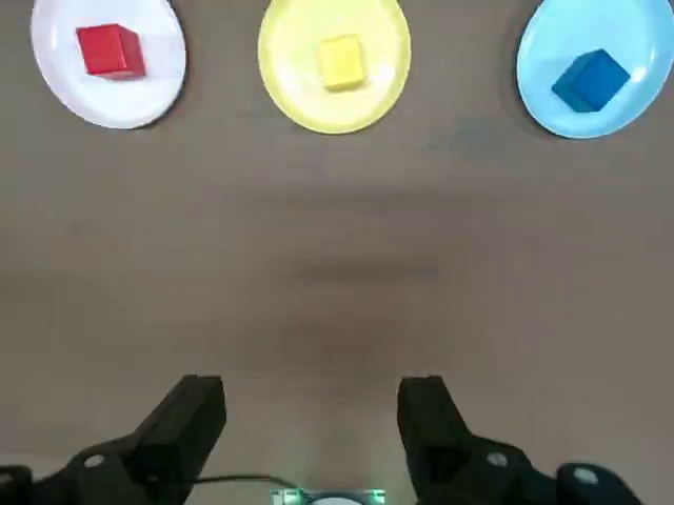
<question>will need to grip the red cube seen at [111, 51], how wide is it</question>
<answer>6.6 cm</answer>
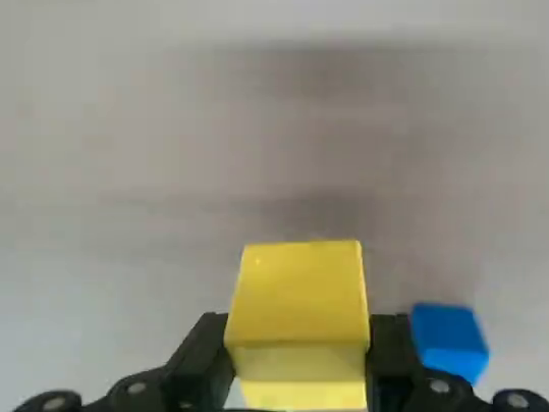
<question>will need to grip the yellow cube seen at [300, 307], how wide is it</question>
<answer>4.5 cm</answer>
